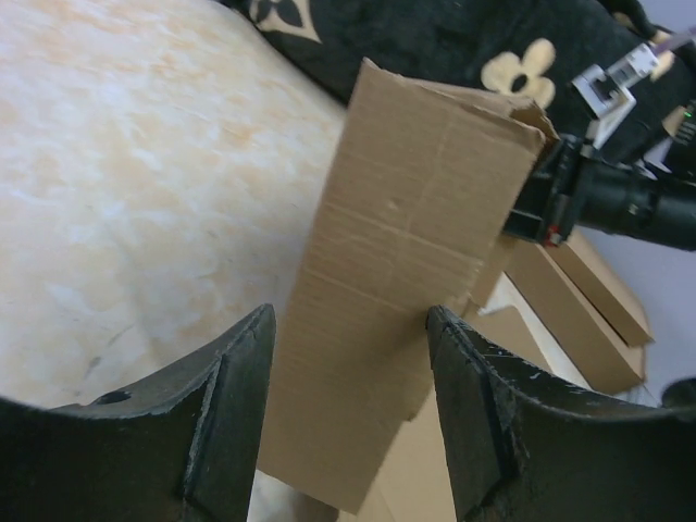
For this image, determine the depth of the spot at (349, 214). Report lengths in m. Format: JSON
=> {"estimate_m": 0.148}
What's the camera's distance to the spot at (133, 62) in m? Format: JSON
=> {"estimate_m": 0.376}
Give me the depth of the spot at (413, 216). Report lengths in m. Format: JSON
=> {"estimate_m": 0.146}
